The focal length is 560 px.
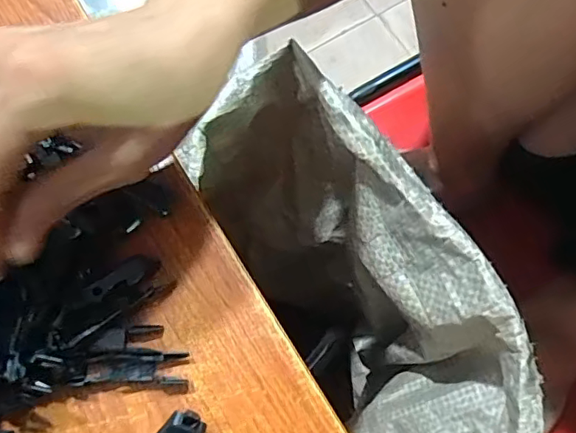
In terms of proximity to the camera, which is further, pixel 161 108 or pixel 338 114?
pixel 338 114

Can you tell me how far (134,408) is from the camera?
0.775 ft

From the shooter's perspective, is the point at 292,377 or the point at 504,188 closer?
the point at 292,377

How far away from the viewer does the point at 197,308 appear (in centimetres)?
25.1

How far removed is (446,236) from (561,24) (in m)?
0.115

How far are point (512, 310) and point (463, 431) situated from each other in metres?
0.103

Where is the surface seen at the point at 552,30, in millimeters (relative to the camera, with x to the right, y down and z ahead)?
(96, -67, 211)

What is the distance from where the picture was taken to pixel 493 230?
45.0 centimetres

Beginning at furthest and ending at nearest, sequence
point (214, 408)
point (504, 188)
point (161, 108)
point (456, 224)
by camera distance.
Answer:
point (504, 188) → point (456, 224) → point (214, 408) → point (161, 108)

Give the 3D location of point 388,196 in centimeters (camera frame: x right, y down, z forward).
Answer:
(5.6, -1.1, 31.7)

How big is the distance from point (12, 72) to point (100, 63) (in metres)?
0.026

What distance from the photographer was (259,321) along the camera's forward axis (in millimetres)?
249

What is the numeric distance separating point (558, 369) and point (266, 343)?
271 millimetres

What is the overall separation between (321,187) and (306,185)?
1.2cm

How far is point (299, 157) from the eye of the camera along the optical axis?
0.427m

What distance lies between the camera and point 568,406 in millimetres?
413

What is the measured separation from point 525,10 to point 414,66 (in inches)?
12.94

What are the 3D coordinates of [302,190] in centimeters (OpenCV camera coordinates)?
(1.1, -2.0, 44.2)

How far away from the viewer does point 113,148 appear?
0.623 feet

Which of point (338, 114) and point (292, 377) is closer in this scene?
point (292, 377)

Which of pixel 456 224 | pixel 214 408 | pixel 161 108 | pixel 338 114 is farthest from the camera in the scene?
pixel 338 114

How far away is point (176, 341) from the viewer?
0.246 meters

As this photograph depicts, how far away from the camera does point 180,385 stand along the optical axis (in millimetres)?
241
